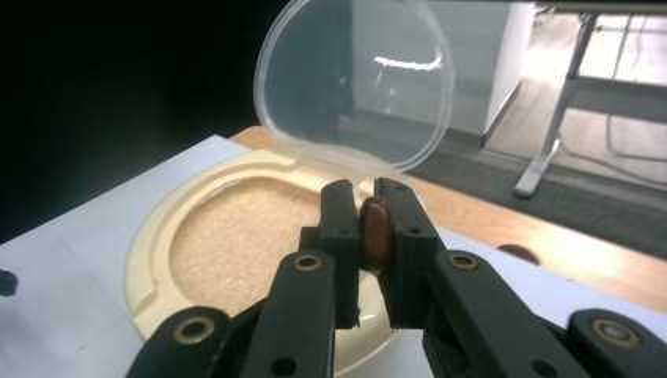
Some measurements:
Q1. Between the surface at column 65, row 63 and the surface at column 170, row 117, what's closest to the camera?
A1. The surface at column 65, row 63 sits closer.

Q2. Between the surface at column 125, row 216 and the surface at column 309, row 166, what's closest to the camera?
A2. The surface at column 309, row 166 sits closer.

Q3. Between the surface at column 24, row 107 and the surface at column 112, row 303, what's closest to the camera?
A3. The surface at column 112, row 303 sits closer.

Q4. If I'm looking through this camera, how far away is the surface at column 554, row 51?
A4. Somewhere near 2872 millimeters.

Q5. Tell me the distance between the surface at column 65, row 63 and the surface at column 309, row 166.
A5. Just about 963 millimeters.

Q6. Find the distance between the surface at column 24, row 107 and the surface at column 125, row 216.
A6. Just about 659 millimeters.

